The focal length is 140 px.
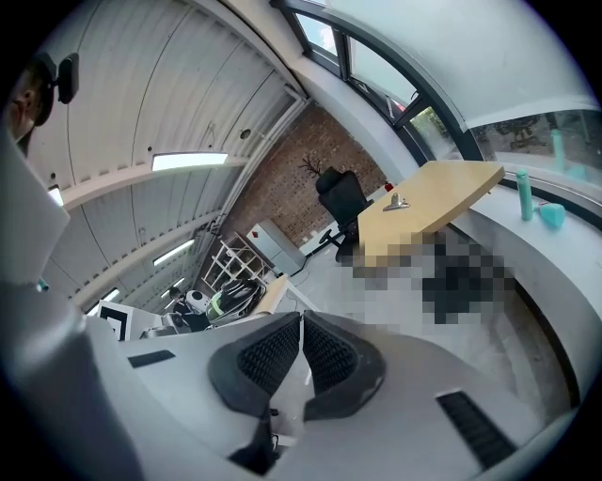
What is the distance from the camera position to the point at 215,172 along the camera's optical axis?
2.623 meters

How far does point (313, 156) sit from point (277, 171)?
88.9cm

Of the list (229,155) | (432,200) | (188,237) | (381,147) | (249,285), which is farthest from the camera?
(188,237)

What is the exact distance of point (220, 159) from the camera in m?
1.937

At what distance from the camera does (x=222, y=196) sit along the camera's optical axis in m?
3.671

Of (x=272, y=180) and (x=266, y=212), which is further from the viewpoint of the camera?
(x=266, y=212)

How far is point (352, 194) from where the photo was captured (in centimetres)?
139.3

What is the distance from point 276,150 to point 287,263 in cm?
266.3

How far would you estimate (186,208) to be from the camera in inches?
106.76

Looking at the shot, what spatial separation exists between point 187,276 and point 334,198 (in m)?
6.574

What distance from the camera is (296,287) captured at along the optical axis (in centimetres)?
281.5

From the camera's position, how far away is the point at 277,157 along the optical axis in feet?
9.611

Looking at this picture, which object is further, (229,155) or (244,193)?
(244,193)

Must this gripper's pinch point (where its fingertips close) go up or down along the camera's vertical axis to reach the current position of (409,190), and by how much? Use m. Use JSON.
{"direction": "up", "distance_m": 0.321}

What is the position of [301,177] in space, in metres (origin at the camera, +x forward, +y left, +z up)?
(2.987, 0.006, 1.421)

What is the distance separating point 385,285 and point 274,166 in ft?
10.377

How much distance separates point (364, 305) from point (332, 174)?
134.8cm

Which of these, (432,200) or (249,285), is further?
(249,285)

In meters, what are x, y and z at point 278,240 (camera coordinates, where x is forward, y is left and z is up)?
(3.388, 0.549, 0.006)

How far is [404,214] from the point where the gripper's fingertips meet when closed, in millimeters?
606

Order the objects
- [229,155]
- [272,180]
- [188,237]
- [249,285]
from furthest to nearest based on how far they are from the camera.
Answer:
1. [188,237]
2. [272,180]
3. [229,155]
4. [249,285]

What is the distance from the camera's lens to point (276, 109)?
7.435 ft

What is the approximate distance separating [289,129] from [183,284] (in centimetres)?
678.6

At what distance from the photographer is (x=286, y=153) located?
2.838 metres

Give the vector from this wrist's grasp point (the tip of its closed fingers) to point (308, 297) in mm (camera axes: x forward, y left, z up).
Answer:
(2026, -120, -824)

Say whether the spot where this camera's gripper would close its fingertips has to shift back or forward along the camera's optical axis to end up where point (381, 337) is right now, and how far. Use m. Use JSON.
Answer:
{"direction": "back", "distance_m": 0.038}

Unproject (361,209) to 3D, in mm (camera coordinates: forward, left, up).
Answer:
(1408, -627, 328)
